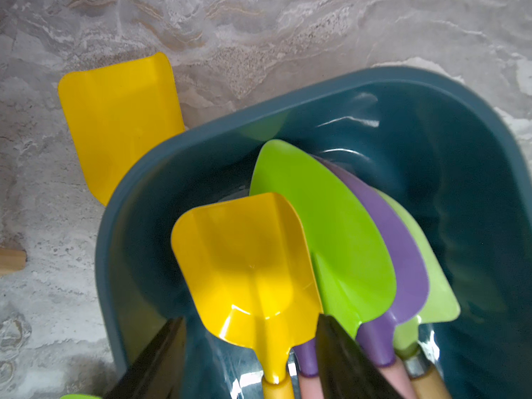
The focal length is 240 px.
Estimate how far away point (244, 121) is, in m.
0.088
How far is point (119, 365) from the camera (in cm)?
8.9
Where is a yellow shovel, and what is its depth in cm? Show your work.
Location: (120, 100)
Endpoints: (74, 143), (180, 109)
Size in the image = √((180 - 74)² + (143 - 109)²) = 111 px
Actual size ≈ 6.2 cm
Distance = focal length × actual size / size in the image = 240 × 6.2 / 111 = 13.4 cm
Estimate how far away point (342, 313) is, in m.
0.109
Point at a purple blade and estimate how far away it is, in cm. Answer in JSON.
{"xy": [373, 335], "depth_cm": 11.9}
